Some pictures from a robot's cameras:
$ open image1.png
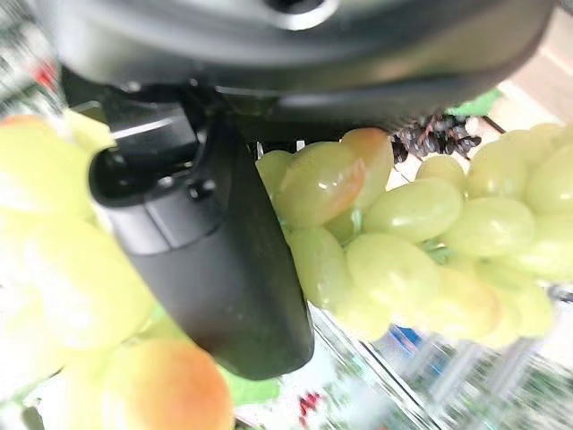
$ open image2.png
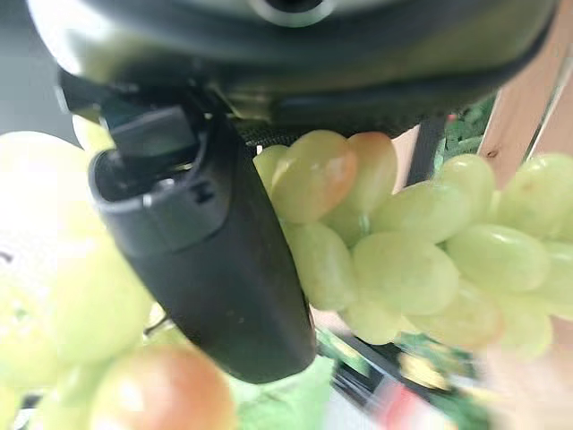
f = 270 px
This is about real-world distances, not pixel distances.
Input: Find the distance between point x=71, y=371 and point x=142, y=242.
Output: about 1.6 inches
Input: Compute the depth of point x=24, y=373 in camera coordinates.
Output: about 2.6 inches
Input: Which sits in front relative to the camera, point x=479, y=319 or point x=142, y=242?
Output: point x=142, y=242
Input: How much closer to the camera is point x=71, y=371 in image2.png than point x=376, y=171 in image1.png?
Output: 0.9 inches
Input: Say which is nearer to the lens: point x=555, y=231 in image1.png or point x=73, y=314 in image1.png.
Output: point x=73, y=314 in image1.png
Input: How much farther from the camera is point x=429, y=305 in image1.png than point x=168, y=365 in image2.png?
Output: 0.9 inches
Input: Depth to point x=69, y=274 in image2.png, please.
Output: about 2.4 inches
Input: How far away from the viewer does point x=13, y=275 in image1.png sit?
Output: about 2.8 inches
